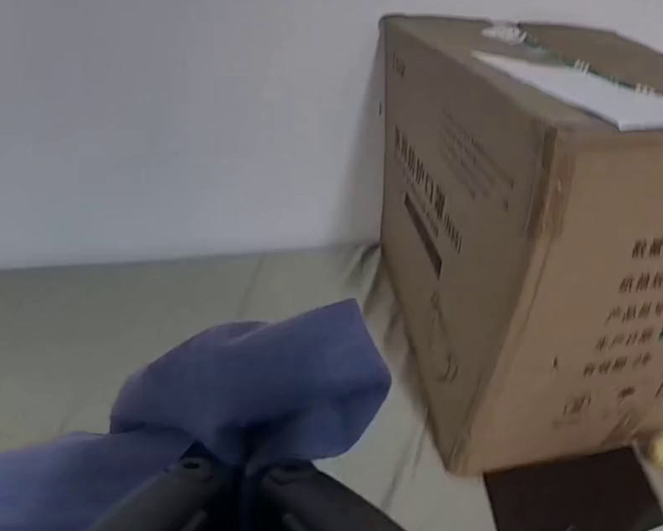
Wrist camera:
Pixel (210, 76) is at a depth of 86.0 cm.
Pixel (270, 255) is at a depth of 107.1 cm.
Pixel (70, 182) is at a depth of 93.2 cm.
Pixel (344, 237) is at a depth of 111.4 cm.
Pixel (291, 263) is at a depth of 104.7 cm.
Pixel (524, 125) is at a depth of 40.0 cm.
